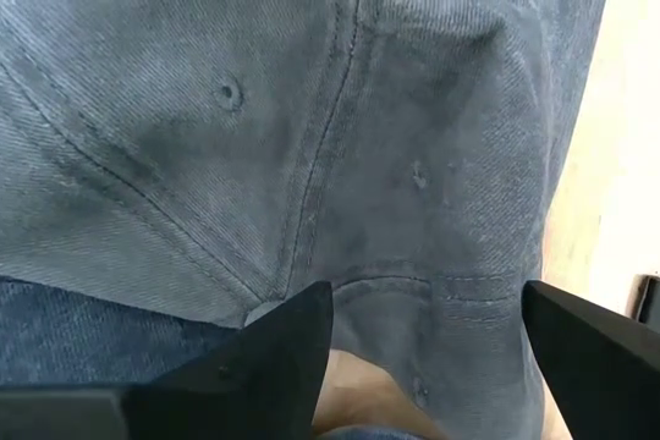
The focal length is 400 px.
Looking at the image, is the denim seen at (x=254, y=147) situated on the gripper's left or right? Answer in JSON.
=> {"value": "left"}
